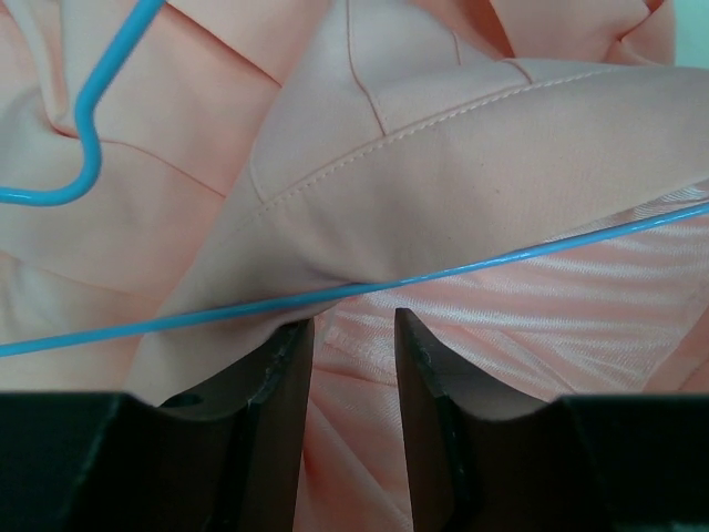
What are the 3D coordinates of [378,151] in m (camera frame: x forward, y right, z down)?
(0.101, 0.005, -0.028)

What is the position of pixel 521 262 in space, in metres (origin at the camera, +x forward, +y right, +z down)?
(0.179, 0.068, -0.003)

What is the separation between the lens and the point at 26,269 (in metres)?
0.145

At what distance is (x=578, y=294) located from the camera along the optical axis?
0.587 ft

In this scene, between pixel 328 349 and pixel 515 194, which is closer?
pixel 515 194

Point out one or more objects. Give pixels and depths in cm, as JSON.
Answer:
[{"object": "skirt", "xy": [443, 166], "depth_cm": 10.2}]

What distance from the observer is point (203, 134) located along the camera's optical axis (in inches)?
5.88

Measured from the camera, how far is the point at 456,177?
102 mm

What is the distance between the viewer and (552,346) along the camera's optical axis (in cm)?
17.9

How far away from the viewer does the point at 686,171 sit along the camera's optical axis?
10.2 cm

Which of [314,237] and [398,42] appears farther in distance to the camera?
[398,42]

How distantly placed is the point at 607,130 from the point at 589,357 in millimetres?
107

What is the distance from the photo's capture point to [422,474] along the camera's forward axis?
9.5 centimetres

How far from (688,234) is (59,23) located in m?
0.252

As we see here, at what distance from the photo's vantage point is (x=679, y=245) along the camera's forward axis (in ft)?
0.586

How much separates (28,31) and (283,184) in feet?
0.399

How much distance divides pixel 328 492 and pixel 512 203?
13.5 cm

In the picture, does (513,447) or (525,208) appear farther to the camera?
(525,208)
